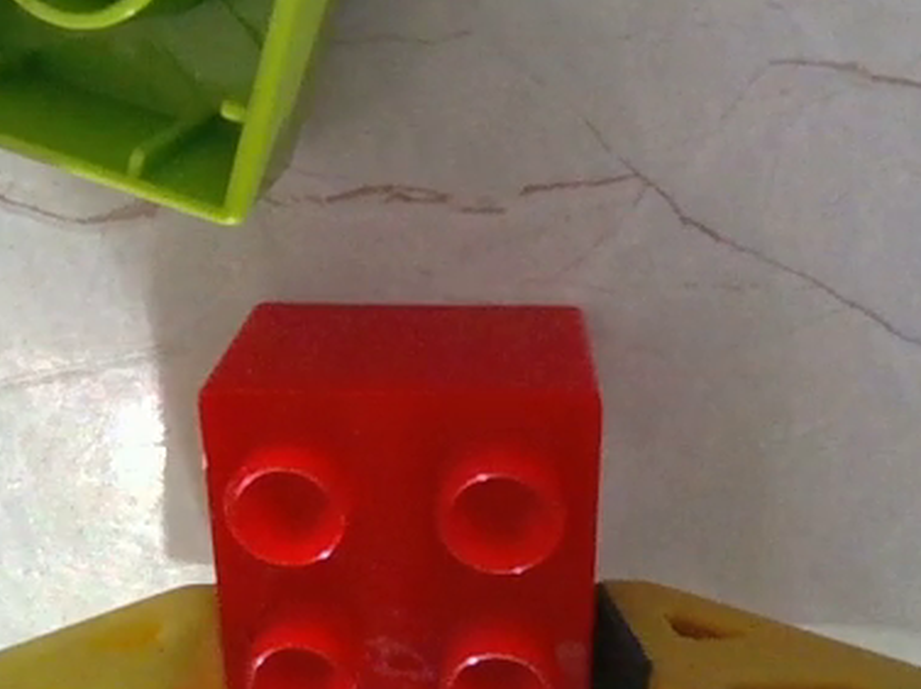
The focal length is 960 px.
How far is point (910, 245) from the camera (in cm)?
8.5
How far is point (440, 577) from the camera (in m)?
0.08
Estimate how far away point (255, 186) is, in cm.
6.8
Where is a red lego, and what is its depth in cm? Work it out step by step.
Pixel: (404, 453)
Edges: (221, 581), (592, 581)
Span in the image = 592 - 221 = 371 px
Physical span ≈ 3.1 cm
Depth = focal length · physical span / span in the image = 960 · 3.1 / 371 = 8.0 cm
